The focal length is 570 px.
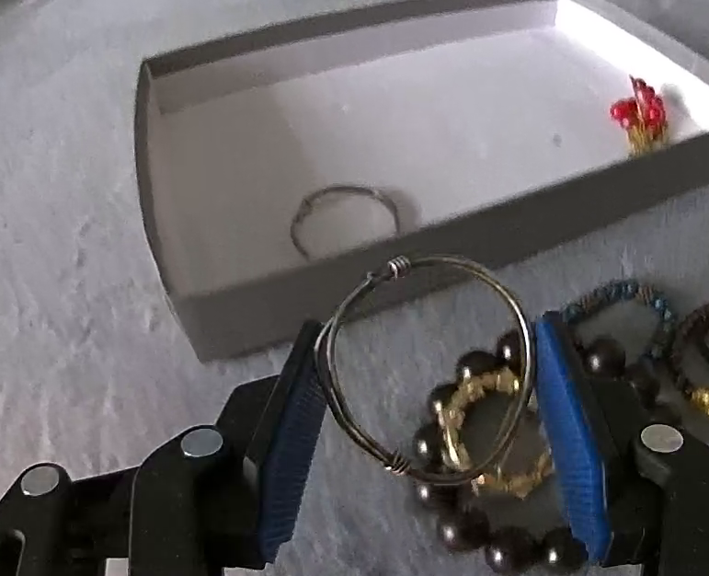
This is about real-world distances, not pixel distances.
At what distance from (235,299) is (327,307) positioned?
0.034 metres

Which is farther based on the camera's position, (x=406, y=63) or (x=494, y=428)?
(x=406, y=63)

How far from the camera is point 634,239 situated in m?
0.221

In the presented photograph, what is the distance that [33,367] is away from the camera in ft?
0.648

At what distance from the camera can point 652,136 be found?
0.261 meters

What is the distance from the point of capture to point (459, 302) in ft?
0.681

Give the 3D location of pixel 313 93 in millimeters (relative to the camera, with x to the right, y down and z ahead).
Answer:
(-25, -110, 311)

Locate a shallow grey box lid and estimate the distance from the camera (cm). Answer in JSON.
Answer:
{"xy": [288, 305], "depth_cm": 18.5}

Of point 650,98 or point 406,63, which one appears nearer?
point 650,98

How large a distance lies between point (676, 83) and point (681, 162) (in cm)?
10.3

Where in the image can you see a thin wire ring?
(343, 217)

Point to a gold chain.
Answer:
(494, 384)

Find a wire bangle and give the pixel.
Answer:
(426, 369)

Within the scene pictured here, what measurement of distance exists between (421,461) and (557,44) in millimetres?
300

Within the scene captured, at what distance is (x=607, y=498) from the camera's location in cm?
7.1

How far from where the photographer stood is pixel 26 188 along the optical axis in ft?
0.893

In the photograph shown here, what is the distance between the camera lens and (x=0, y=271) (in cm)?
23.0

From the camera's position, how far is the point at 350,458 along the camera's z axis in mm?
171

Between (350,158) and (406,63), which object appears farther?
(406,63)

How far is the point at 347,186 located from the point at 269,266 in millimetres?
54

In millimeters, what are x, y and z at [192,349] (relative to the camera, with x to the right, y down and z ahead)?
(-59, 24, 202)
